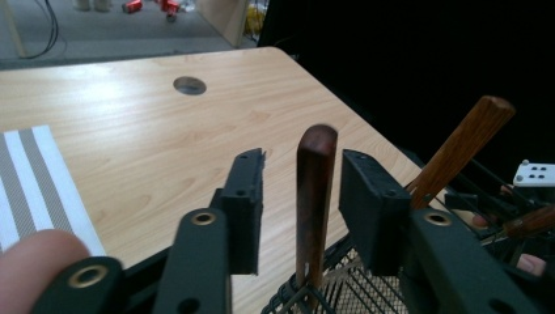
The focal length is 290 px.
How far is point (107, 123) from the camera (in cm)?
33.8
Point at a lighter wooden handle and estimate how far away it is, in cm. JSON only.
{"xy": [462, 147], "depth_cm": 14.6}
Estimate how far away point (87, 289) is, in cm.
5.2
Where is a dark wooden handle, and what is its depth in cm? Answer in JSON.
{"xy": [314, 196], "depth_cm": 9.3}
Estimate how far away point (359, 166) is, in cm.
9.1
